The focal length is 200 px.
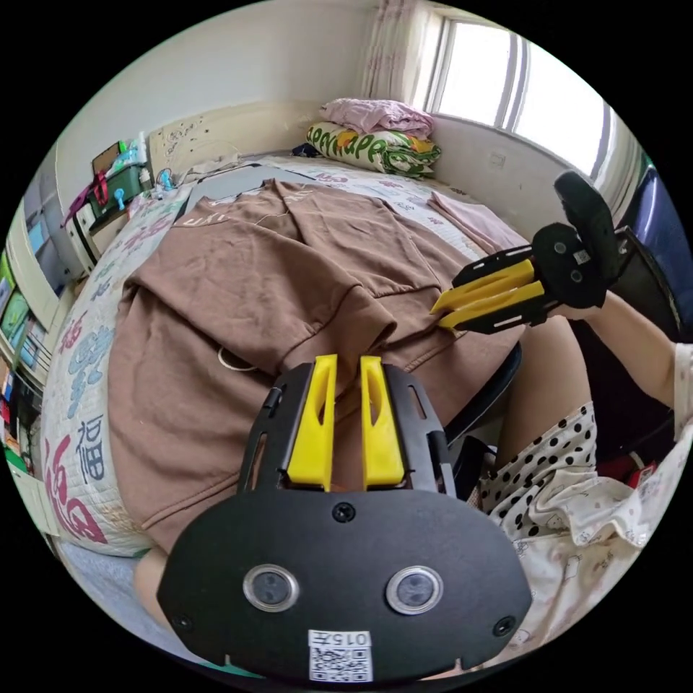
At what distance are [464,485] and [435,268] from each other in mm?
547

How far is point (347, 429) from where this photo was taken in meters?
0.218

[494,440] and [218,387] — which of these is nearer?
[218,387]

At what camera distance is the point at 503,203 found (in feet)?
3.676

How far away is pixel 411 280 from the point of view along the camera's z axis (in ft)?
1.201

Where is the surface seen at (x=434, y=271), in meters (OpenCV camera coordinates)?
(0.193, -0.182, 0.406)

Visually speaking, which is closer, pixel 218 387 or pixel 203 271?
pixel 218 387

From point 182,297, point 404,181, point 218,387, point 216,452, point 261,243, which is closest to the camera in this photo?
point 216,452

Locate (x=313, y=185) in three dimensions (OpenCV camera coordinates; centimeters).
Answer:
(-13.6, -65.9, 63.2)

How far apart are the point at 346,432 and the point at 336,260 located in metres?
0.323

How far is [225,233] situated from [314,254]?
0.327m

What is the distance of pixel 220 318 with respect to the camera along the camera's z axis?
0.280m

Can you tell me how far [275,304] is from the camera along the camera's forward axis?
307 mm

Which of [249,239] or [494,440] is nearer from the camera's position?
[249,239]

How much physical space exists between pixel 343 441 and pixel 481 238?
856 millimetres

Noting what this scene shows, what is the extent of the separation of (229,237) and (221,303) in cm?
25.5

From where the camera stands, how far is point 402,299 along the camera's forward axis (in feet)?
1.117

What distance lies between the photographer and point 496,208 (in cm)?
120.3

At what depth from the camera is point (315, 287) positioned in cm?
30.5

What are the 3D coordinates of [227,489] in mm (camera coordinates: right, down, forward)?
(-131, 148, 166)

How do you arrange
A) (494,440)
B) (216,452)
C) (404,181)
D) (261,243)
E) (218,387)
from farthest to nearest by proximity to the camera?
(404,181), (494,440), (261,243), (218,387), (216,452)

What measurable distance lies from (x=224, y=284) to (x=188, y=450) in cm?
28.3

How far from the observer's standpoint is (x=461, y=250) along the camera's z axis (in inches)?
21.15
